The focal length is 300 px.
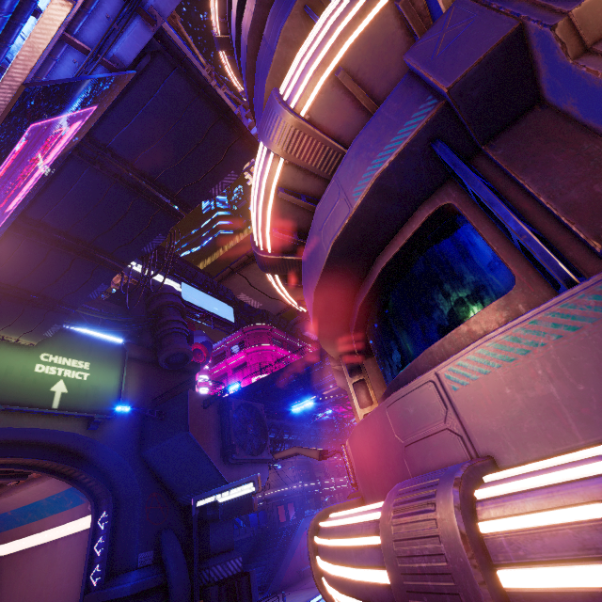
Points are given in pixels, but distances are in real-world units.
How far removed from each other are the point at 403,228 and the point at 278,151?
6.67 ft

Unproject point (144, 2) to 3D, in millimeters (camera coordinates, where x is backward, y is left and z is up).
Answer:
(-7086, 3687, 7031)

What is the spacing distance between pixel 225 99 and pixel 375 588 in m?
19.8

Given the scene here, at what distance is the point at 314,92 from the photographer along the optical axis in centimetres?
357

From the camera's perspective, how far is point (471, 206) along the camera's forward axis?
252 centimetres

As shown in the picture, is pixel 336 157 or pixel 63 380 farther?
pixel 63 380

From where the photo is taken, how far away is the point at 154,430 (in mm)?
20781

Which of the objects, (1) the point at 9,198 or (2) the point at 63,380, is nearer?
(1) the point at 9,198

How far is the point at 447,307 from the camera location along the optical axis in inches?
109

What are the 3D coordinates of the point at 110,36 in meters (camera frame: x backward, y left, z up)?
(-7.41, 4.69, 6.52)

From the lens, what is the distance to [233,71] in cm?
1445

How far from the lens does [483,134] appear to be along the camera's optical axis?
2.36 metres

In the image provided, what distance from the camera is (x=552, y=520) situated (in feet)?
3.57

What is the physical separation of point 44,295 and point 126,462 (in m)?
12.2

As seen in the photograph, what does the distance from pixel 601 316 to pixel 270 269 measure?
485 cm

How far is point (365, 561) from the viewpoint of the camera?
1.84m

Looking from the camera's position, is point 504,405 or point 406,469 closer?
point 504,405

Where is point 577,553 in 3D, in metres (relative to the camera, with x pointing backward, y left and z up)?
(-1.03, -0.94, -0.86)

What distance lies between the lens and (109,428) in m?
19.9

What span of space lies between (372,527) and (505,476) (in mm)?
917

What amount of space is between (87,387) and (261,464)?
1313cm

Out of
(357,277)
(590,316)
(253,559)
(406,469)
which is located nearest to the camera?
(590,316)

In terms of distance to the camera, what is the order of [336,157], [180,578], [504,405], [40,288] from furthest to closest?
1. [180,578]
2. [40,288]
3. [336,157]
4. [504,405]
